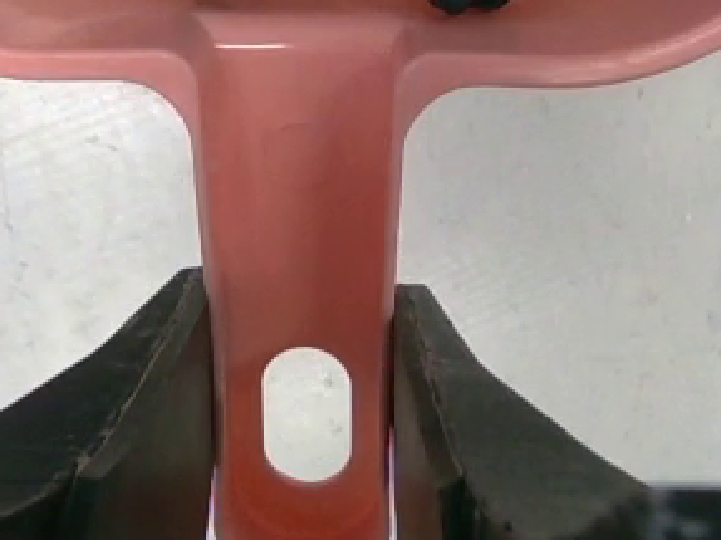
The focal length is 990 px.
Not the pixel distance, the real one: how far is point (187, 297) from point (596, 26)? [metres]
0.063m
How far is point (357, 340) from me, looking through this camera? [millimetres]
135mm
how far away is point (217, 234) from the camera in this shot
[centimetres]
12.9cm
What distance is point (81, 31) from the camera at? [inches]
4.8in
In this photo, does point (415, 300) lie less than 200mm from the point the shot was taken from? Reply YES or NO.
YES
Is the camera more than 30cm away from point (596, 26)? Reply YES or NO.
NO
